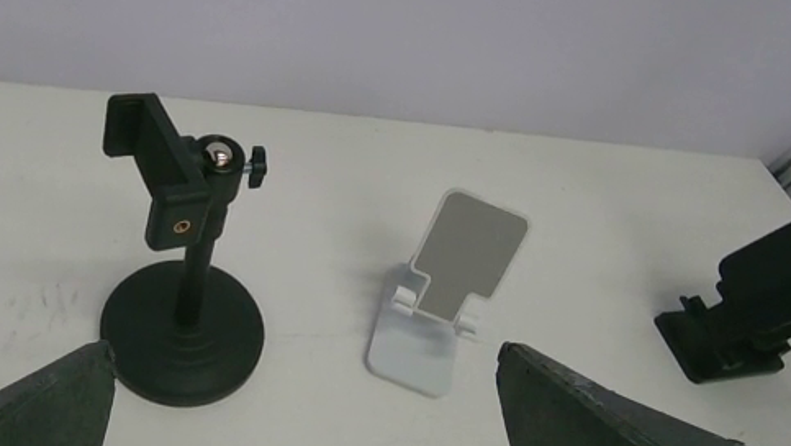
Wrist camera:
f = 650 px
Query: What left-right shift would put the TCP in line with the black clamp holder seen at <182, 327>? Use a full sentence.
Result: In the left-right direction, the black clamp holder seen at <182, 327> is displaced from the claw by 3.3 in left.
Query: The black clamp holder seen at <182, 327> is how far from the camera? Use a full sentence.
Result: The black clamp holder seen at <182, 327> appears at a camera distance of 16.9 in.
